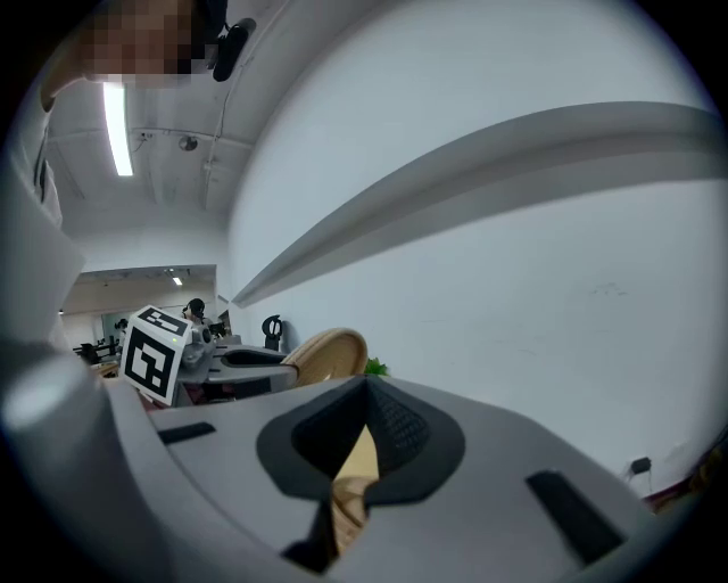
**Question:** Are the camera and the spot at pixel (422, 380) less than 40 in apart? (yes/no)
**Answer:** yes

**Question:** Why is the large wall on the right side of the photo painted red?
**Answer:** The large wall on the right is white, not red.

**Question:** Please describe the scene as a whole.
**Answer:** A fisheye camera looks out over a grey gripper with black parts inside a room with white walls. A tan object with a rounded edge lies beyond the gripper, and a white item bearing black square marker patterns is to the left. A bright ceiling light is visible above, and part of a person with a pixelated area appears at the upper left.

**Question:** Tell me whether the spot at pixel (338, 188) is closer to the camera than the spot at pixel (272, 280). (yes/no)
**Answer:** yes

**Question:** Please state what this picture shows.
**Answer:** The picture shows a wide-angle view from a grey and black gripper in a white-walled indoor room, with a tan round-edged object just beyond it.

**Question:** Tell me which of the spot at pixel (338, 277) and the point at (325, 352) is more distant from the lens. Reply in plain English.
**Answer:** The spot at pixel (338, 277), I'd say.

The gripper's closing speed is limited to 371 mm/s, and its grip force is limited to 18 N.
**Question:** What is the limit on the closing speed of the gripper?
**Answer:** 371 mm/s

